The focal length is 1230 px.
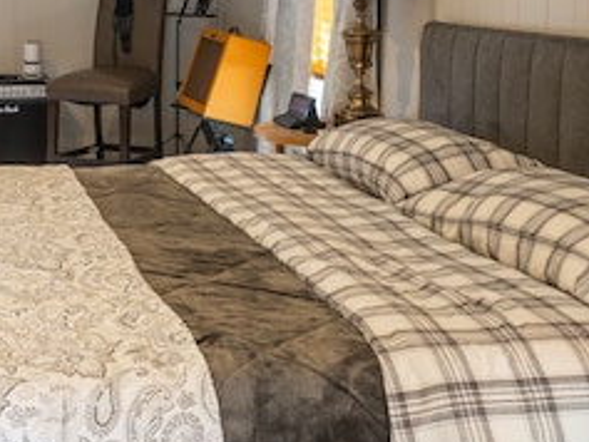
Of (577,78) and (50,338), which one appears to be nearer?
(50,338)

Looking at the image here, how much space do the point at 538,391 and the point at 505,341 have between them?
0.10 m

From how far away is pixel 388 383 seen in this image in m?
1.99

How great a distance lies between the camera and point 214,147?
6.20 meters

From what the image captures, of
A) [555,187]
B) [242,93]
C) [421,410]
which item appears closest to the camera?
[421,410]

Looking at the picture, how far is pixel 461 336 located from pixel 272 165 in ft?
5.34

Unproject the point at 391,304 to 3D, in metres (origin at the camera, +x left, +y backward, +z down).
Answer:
(-0.17, -2.22, 0.14)

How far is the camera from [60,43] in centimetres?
655

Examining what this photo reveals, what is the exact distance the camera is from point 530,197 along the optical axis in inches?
105

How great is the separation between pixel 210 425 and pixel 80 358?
0.23 meters

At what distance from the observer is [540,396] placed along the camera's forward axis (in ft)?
6.71

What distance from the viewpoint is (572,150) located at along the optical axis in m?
3.18

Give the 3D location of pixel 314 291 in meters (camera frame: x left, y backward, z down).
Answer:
(-0.04, -2.36, 0.13)

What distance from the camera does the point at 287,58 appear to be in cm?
529

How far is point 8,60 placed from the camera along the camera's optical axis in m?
6.47

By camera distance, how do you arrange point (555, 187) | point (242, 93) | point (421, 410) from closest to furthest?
point (421, 410) → point (555, 187) → point (242, 93)

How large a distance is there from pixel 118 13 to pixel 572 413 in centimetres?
455

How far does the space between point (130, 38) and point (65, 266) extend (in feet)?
12.7

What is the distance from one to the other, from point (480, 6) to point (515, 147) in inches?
22.0

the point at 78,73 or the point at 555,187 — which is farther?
the point at 78,73

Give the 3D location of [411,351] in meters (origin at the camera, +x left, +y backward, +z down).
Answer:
(-0.18, -2.03, 0.21)

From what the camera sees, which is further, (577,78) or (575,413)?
(577,78)

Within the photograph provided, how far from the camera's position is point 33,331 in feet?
6.62
